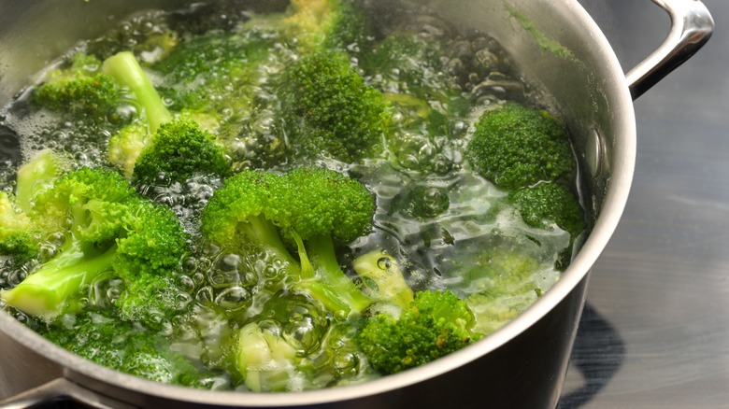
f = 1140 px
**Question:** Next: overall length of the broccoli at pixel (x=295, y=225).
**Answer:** 6.9 cm.

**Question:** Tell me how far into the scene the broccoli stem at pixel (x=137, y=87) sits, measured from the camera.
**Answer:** 47.7 cm.

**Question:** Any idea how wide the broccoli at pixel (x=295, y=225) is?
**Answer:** 4.8 cm.

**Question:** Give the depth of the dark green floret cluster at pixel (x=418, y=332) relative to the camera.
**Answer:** 38.4 cm.

